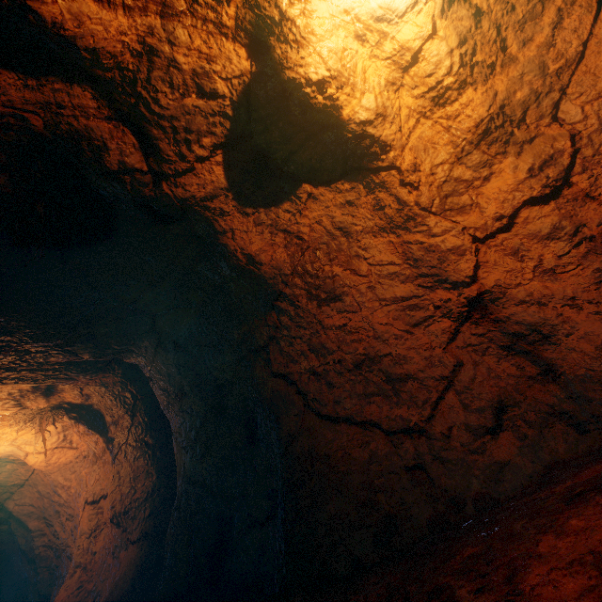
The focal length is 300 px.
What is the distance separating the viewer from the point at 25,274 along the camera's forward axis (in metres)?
4.57

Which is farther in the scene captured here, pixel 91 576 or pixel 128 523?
pixel 91 576

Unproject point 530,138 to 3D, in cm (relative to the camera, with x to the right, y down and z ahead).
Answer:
(265, -187, 347)

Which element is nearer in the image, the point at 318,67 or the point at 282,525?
the point at 318,67

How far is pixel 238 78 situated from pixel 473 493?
15.9 feet

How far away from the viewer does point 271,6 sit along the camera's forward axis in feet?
9.32

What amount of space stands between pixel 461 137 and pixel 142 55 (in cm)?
350

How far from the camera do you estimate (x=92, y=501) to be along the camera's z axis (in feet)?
24.6

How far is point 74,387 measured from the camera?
722 centimetres

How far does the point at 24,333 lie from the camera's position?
506 cm

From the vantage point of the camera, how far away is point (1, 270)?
14.1 ft

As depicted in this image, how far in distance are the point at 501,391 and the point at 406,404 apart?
3.37 feet

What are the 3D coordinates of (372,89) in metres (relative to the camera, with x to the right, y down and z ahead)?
(0.81, -2.41, 3.44)

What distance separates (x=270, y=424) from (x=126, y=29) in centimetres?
477

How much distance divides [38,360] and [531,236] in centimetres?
813

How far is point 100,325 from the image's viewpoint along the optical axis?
5852mm

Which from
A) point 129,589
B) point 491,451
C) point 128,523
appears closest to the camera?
point 491,451

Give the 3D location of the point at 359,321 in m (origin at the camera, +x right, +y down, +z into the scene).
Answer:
(0.84, 0.29, 4.29)

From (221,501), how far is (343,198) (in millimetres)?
5292

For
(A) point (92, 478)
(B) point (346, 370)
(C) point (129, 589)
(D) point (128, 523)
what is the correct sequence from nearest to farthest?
(B) point (346, 370) < (C) point (129, 589) < (D) point (128, 523) < (A) point (92, 478)

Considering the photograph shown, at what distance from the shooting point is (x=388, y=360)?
4.07 metres

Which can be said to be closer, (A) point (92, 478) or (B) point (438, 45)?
(B) point (438, 45)

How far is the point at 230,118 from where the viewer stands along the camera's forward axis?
3631mm
